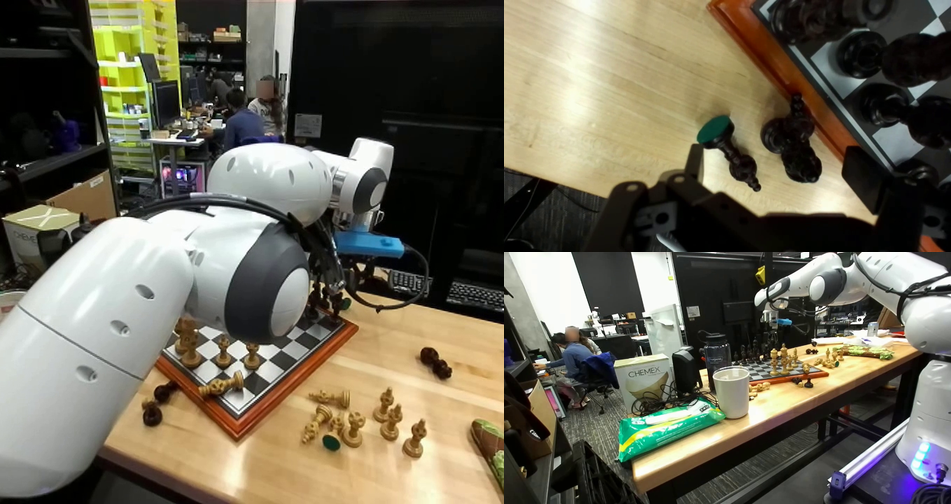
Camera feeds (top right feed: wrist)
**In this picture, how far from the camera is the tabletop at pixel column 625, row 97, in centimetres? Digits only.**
18.6

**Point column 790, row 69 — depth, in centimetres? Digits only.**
17.3

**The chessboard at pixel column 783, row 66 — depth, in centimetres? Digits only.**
17.2

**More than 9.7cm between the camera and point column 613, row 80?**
Yes

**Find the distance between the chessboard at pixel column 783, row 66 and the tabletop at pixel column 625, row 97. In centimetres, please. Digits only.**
11.4

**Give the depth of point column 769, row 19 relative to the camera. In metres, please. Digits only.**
0.156

